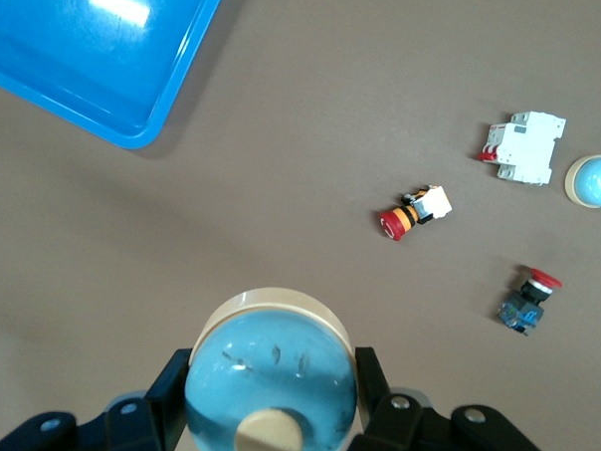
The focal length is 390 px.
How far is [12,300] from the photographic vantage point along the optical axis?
477 mm

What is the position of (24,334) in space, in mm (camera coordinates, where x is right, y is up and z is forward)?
(-352, -138, 487)

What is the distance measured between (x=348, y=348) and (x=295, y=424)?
0.032 m

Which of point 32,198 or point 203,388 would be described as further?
point 32,198

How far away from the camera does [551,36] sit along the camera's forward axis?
1.446 feet

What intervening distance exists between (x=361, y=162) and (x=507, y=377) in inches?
14.02

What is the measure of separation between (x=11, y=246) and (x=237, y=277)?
0.277 meters

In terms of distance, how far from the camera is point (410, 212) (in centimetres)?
44.6

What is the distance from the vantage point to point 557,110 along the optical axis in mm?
457

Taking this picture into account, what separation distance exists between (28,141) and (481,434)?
0.521 metres

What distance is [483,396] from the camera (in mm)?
525

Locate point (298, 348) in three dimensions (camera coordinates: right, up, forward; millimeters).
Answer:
(-1, -38, 120)

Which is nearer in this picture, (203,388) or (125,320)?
(203,388)

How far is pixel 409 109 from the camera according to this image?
1.478 feet

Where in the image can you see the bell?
(268, 355)

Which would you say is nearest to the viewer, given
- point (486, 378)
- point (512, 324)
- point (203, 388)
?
point (203, 388)

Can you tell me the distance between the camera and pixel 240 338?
12.2cm

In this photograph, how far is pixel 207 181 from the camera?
18.03 inches
